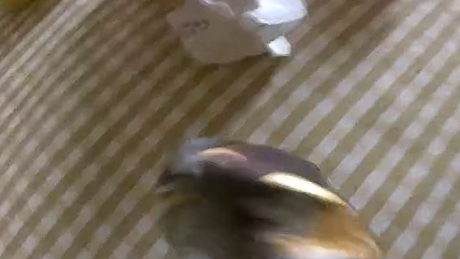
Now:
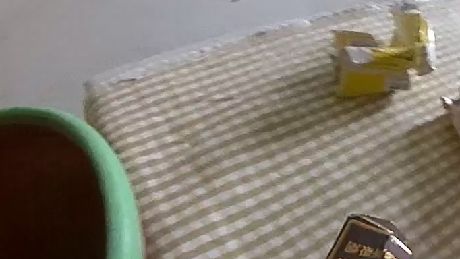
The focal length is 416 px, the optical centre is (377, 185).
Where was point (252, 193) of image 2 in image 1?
out of view
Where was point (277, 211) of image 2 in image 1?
out of view
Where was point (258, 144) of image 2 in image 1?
out of view
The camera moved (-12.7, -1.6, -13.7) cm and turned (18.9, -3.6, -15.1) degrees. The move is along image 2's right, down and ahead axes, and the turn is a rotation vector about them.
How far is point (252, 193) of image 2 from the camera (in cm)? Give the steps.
Match in image 1: out of view, so can't triangulate
Estimated depth: about 24.9 cm
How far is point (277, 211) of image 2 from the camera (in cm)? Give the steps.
Match in image 1: out of view, so can't triangulate
Estimated depth: about 24.8 cm
